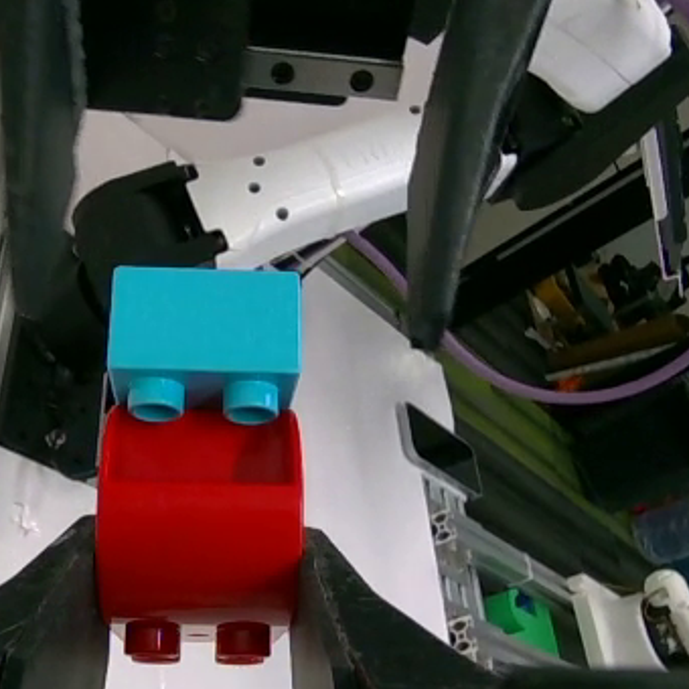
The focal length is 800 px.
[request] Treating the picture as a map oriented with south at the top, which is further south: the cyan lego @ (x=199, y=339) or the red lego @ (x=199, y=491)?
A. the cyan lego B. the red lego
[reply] A
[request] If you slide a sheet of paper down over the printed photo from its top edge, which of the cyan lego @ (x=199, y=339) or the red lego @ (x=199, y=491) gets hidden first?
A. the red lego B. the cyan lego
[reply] B
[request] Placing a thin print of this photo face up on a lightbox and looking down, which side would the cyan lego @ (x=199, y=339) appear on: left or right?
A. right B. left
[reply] B
